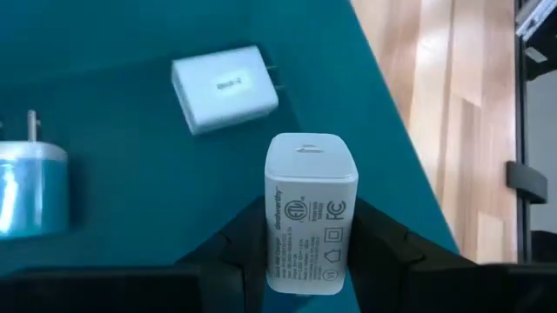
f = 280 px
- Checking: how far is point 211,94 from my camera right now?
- about 14.1 cm
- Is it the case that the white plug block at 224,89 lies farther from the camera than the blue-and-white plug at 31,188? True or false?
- true
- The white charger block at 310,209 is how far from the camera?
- about 7.8 cm
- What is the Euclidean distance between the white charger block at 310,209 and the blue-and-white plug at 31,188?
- about 10.2 cm
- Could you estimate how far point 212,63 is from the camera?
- about 14.5 cm
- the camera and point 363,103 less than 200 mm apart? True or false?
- true
